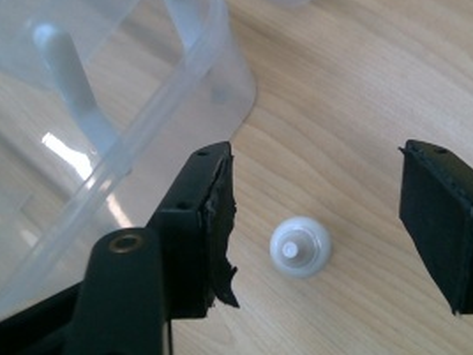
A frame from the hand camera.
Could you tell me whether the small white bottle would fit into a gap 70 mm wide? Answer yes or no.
Yes.
